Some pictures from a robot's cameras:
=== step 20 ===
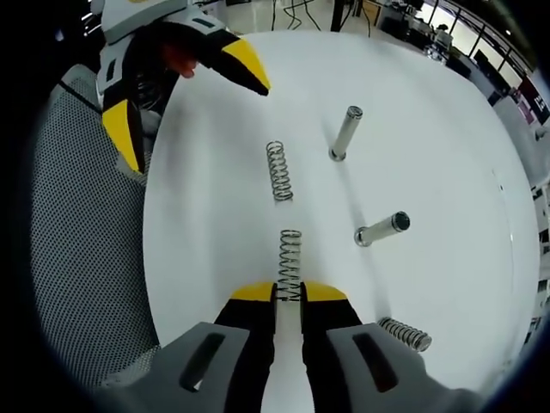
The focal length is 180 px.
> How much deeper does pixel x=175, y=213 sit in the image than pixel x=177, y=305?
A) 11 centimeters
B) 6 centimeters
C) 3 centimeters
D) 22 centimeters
C
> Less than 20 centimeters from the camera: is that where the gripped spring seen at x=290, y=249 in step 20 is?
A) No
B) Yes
B
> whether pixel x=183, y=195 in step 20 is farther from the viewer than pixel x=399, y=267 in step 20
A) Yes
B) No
A
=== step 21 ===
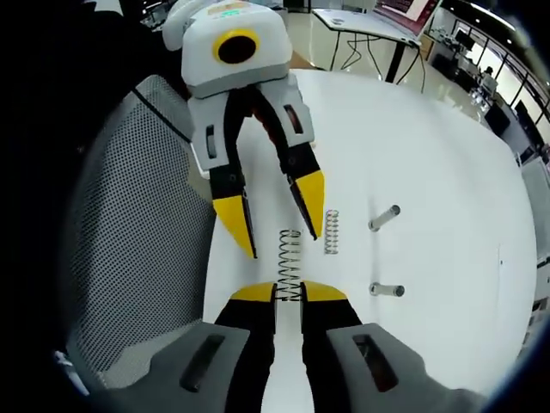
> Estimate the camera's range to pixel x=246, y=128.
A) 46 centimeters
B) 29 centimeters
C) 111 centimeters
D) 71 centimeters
B
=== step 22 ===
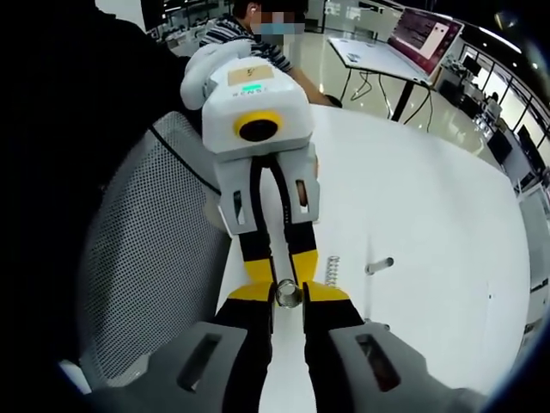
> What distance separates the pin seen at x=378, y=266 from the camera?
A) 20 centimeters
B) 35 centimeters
A
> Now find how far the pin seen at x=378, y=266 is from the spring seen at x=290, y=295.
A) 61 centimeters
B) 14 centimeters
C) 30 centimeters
B
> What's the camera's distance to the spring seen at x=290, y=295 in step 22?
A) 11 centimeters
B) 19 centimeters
A
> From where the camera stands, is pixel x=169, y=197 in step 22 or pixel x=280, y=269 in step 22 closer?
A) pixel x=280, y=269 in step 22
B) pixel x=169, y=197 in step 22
B
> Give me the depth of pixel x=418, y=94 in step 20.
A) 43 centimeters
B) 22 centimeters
B
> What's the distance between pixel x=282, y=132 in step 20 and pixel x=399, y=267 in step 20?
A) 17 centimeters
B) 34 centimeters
A
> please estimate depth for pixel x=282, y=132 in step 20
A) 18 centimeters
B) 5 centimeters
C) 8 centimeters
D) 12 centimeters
A
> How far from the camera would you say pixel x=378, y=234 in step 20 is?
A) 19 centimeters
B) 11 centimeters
B
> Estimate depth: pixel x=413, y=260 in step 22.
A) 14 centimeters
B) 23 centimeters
B
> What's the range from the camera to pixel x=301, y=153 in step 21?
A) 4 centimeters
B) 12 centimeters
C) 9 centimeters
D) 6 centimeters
B
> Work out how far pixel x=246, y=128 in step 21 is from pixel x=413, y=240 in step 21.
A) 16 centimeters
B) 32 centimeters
B
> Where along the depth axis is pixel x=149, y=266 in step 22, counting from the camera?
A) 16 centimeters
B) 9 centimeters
A
